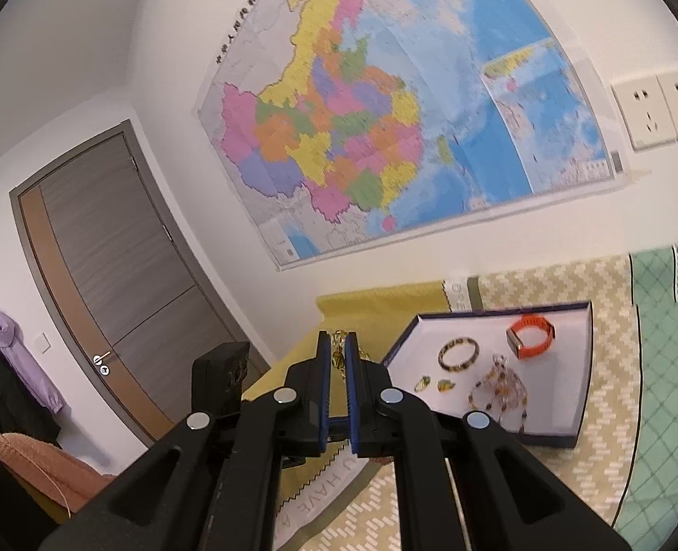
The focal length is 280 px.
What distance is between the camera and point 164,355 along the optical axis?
1.291m

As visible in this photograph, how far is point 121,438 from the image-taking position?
3.457 feet

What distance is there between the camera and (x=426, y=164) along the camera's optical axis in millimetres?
409

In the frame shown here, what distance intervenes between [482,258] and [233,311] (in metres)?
1.442

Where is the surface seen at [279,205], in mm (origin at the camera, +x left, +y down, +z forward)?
(161, -191, 736)

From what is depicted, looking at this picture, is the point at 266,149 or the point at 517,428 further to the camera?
the point at 266,149

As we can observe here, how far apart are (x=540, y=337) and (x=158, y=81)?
59.42 inches

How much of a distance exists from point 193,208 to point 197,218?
6.0 cm

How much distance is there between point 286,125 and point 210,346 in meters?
1.335

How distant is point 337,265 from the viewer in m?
0.715

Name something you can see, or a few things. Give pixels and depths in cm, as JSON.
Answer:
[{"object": "map", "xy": [378, 137], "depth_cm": 43.3}]

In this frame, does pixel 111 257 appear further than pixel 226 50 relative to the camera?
Yes

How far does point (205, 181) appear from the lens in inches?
38.71

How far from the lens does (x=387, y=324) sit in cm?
57.6

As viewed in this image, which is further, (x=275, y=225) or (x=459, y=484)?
(x=275, y=225)

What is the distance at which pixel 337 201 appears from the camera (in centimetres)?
58.6

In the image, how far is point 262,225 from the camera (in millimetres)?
859

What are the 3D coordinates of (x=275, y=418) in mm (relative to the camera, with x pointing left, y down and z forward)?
(16, 37, 64)
